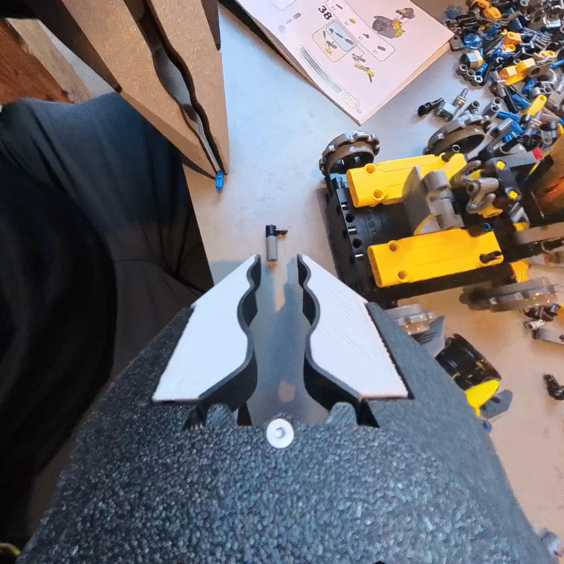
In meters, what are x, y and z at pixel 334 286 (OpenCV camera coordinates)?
(0.024, 0.002, 0.107)

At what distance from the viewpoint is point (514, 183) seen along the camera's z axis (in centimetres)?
11.3

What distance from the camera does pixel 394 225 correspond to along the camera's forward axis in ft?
0.460

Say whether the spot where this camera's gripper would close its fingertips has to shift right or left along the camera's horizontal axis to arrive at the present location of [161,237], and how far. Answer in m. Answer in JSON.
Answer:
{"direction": "left", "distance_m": 0.162}

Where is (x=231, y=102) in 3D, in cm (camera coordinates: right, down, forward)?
(-4.0, -14.3, 18.8)

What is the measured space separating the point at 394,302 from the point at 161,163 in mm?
332

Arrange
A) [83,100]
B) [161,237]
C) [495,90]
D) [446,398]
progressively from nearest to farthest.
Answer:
[446,398], [495,90], [161,237], [83,100]

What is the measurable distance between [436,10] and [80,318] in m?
0.432

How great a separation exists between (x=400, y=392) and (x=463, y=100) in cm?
24.8

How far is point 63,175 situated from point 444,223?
0.378 m

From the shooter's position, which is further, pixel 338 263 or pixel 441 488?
pixel 338 263

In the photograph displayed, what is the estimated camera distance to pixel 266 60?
198mm

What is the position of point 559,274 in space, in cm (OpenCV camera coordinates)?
(20.5, -0.5, 17.5)

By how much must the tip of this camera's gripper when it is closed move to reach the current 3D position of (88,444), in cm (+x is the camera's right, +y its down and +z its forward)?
(-4.3, 5.0, -10.0)

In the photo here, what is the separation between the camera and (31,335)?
6.76 inches

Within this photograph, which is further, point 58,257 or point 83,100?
point 83,100

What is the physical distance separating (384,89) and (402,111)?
0.024m

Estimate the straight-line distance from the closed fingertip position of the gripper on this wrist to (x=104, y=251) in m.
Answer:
0.229

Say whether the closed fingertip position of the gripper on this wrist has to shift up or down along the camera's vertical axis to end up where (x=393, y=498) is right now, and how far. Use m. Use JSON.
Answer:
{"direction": "down", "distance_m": 0.053}

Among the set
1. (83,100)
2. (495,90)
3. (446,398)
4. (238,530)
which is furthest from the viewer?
(83,100)

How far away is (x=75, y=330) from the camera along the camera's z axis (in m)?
0.207

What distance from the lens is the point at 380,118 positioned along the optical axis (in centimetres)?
19.3

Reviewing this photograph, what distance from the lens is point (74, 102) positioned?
74.6cm

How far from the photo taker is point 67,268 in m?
0.213

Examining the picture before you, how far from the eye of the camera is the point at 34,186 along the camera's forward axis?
22.4cm

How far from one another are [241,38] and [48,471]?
405 millimetres

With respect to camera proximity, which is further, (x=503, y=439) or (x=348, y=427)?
(x=503, y=439)
